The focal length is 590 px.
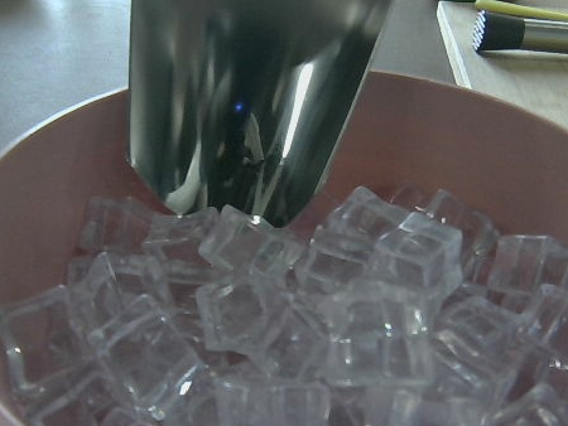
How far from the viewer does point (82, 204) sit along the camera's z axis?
0.223 meters

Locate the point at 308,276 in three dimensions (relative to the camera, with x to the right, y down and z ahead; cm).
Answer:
(0.8, 2.1, 18.8)

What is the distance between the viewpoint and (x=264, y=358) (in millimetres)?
162

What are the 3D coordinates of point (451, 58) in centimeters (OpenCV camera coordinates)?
(14.7, -13.6, 52.3)

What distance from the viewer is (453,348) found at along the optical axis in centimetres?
16.4

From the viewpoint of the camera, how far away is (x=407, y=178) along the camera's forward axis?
24.7 centimetres

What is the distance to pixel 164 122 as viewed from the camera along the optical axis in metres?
0.217

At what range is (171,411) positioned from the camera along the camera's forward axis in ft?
0.480

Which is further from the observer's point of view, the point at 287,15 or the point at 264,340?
the point at 287,15

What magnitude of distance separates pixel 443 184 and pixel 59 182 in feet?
0.484

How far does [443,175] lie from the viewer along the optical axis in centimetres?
23.8

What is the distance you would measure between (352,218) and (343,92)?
0.156 ft

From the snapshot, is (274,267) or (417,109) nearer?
(274,267)

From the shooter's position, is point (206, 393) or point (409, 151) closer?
point (206, 393)

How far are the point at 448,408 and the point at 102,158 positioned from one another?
159mm

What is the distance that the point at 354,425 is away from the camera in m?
0.142

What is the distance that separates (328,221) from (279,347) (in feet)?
0.210

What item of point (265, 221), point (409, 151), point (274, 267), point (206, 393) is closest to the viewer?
point (206, 393)

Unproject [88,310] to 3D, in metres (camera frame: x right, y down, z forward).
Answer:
(-0.058, 0.029, 0.174)

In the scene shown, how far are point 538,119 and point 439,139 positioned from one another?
37 mm

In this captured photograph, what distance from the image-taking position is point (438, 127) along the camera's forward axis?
0.235 m

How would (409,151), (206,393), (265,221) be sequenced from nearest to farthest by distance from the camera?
(206,393), (265,221), (409,151)

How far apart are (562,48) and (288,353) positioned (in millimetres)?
437
